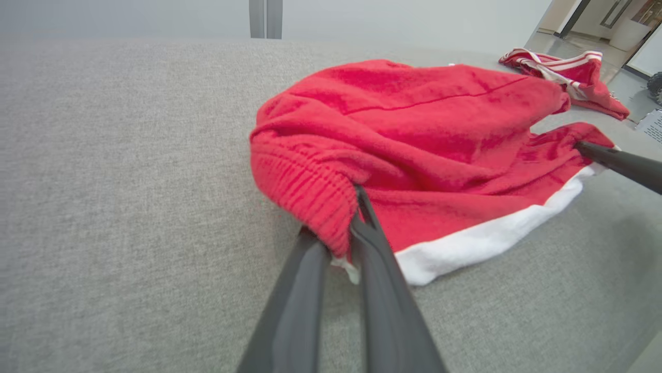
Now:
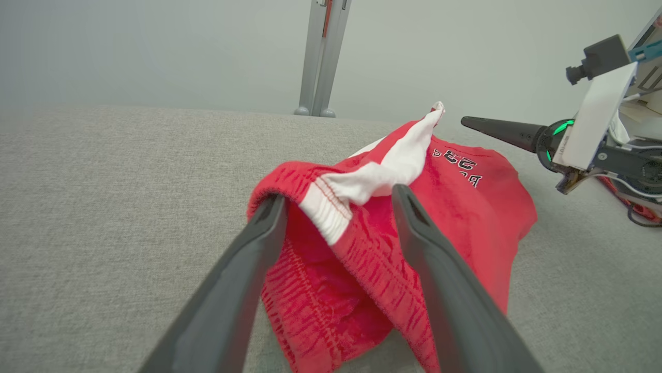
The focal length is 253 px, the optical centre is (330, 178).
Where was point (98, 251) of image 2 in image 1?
[52, 115]
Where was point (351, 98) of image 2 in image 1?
[303, 35]
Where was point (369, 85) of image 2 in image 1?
[318, 20]
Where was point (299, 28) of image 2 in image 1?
out of view
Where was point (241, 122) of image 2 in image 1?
[180, 38]
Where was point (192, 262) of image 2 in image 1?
[133, 117]
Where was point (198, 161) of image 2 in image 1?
[137, 60]
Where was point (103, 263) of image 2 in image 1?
[57, 121]
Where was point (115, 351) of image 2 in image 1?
[70, 165]
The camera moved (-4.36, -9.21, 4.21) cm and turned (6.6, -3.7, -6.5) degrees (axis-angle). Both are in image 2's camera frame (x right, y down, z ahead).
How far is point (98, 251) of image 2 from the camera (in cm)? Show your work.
Match in image 1: (52, 115)
Lens distortion: too large to triangulate
Depth ~ 14.9 cm
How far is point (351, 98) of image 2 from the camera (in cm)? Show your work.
Match in image 1: (303, 35)
Lens distortion: small
Without the rotation = (303, 35) rotated by (-6.6, 3.7, 6.5) degrees = (334, 70)
Parallax in y = 70 - 98 = -28 px
Pixels from centre = 70 - 178 = -108 px
Depth = (focal length * move down - pixels from centre * move ahead) / parallax = (253 * (-9.21) - (-108) * 4.21) / (-28) = (-2330.13 - (-454.68)) / (-28) = -1875.45 / (-28) = 67.0 cm
